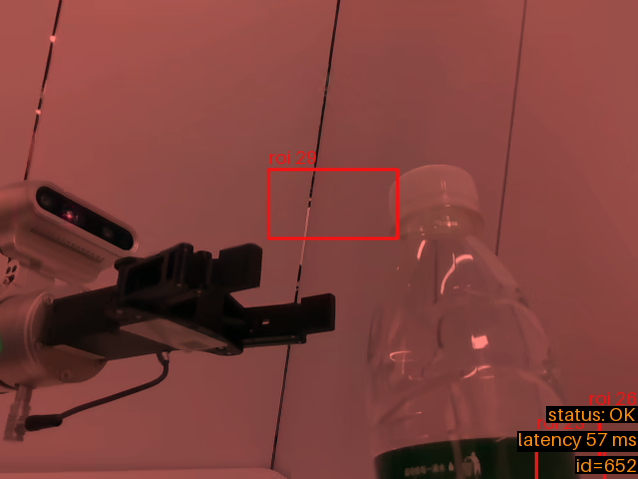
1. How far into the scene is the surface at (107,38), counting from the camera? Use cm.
I'd say 80.2 centimetres.
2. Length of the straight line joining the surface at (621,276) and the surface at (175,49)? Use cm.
They're about 64.2 centimetres apart.
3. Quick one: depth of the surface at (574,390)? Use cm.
The surface at (574,390) sits about 50.5 centimetres away.
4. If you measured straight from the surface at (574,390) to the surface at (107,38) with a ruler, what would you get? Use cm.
Close to 69.6 centimetres.
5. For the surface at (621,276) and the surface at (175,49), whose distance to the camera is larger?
I'd go with the surface at (175,49).
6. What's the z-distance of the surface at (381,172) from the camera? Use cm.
78.9 centimetres, roughly.
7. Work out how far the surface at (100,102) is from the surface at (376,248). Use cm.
That's roughly 40.8 centimetres.
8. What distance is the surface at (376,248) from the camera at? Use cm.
Its depth is about 76.7 centimetres.
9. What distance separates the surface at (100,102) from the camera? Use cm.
79.7 centimetres from the camera.
